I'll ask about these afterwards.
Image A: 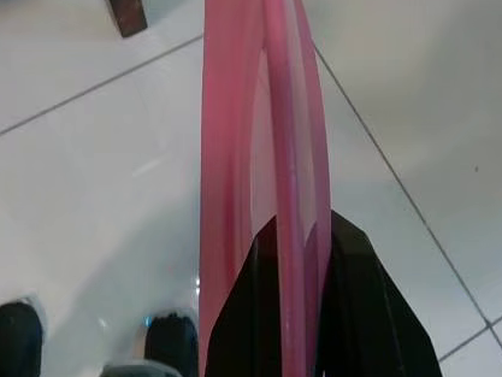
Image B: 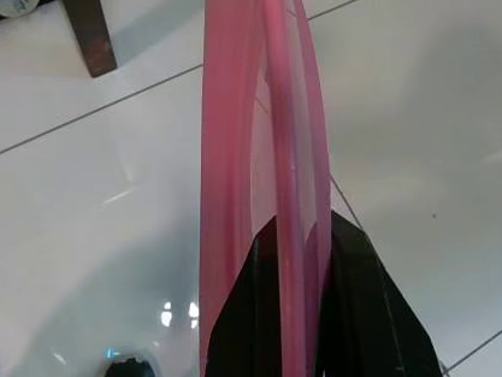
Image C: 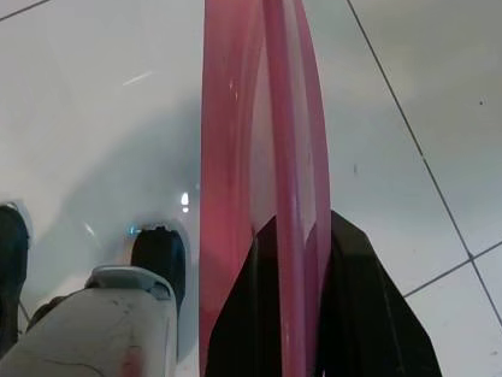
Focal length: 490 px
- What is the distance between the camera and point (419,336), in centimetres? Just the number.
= 7.2
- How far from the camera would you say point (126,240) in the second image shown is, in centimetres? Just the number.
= 69.6
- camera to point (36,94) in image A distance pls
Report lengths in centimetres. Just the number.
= 70.2
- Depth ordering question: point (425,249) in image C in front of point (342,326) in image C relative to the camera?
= No
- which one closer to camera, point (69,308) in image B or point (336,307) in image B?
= point (336,307) in image B
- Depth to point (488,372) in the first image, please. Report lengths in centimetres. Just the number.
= 70.1
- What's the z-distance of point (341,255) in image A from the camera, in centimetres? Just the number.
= 8.3
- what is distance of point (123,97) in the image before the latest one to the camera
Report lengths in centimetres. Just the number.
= 73.9
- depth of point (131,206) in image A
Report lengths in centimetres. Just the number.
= 68.9
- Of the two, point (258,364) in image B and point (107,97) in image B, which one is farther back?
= point (107,97) in image B
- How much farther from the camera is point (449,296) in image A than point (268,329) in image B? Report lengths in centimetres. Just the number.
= 62.3
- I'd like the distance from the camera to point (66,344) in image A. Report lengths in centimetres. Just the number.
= 65.3
